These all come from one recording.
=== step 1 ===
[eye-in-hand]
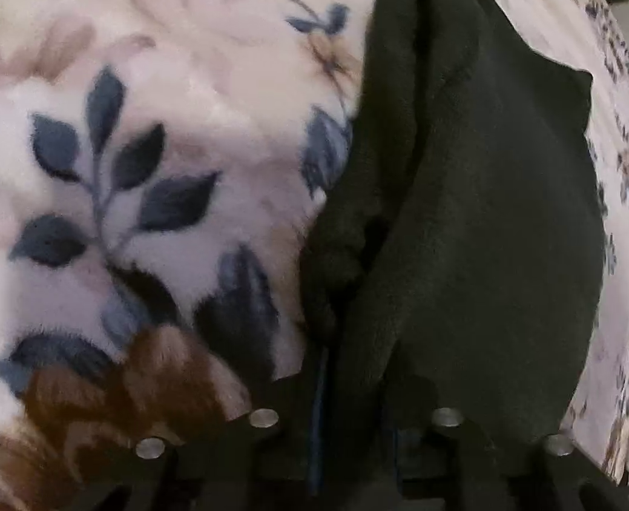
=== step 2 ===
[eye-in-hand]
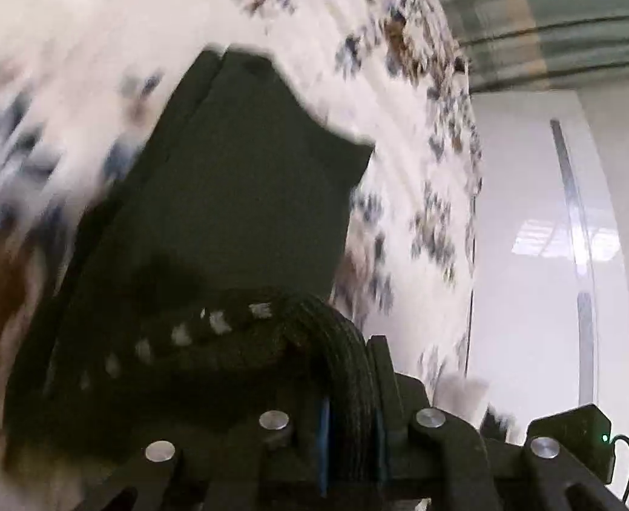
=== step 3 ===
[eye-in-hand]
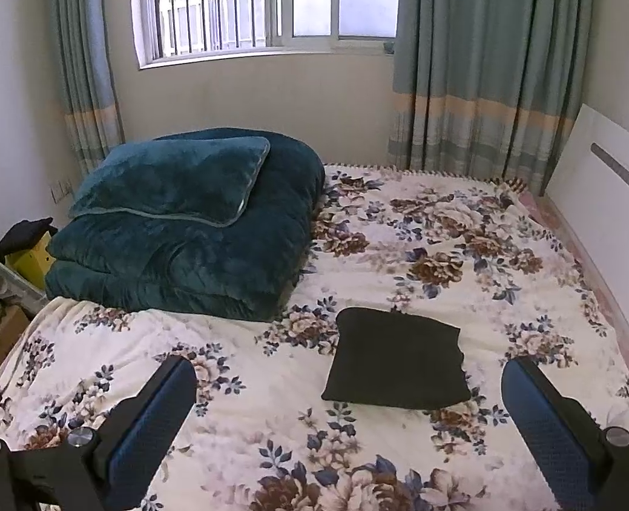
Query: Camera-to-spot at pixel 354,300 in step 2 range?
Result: I'd estimate 448 mm.
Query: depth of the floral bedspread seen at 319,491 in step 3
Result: The floral bedspread seen at 319,491 in step 3 sits about 592 mm away.
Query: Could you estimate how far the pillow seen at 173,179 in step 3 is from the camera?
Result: I'd estimate 1109 mm.
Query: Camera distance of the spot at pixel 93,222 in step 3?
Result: Close to 1051 mm.
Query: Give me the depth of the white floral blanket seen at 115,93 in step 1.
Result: About 101 mm from the camera.
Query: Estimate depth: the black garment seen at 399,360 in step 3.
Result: Close to 817 mm.
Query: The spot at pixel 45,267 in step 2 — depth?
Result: Estimated at 174 mm.
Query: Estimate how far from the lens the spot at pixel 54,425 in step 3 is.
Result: Maybe 660 mm.
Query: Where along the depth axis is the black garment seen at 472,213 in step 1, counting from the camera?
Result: Its depth is about 161 mm.
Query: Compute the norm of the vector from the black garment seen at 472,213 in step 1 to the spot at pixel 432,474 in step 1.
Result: The distance is about 127 mm.
